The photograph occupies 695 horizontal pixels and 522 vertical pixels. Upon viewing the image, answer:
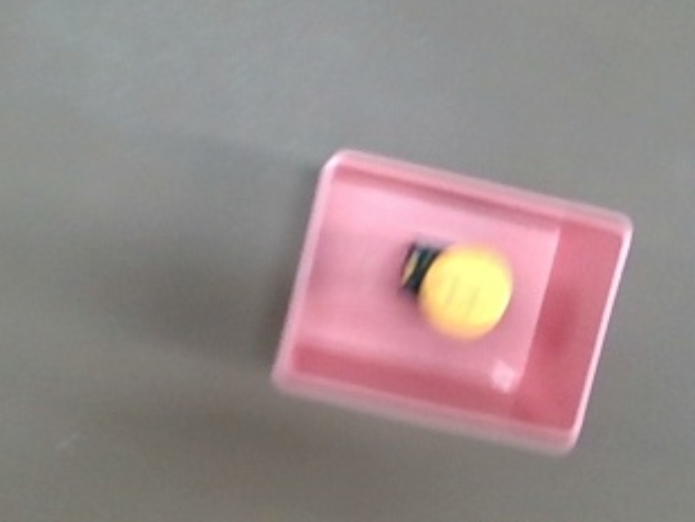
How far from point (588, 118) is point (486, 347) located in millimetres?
134

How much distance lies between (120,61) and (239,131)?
0.236ft

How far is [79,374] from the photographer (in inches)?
18.21

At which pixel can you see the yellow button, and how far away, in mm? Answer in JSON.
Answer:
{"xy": [464, 291], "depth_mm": 385}

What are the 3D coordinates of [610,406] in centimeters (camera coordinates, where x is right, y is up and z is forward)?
(14.4, -8.0, 49.2)

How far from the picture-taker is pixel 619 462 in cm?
49.7

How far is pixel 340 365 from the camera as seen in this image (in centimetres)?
45.0

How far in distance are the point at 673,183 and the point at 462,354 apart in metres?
0.146

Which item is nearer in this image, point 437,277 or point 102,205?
point 437,277

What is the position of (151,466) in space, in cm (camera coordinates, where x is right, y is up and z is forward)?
(-10.7, -11.2, 47.2)

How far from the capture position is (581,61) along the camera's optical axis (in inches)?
18.43

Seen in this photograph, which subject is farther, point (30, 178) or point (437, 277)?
point (30, 178)

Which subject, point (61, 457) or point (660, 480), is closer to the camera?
point (61, 457)

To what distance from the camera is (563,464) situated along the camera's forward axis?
0.494 metres

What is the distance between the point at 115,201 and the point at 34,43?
92mm

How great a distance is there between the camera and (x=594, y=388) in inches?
19.30

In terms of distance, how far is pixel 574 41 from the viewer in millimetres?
466

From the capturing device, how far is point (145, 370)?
18.33 inches

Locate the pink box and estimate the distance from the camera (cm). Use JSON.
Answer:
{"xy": [403, 397], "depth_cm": 43.1}
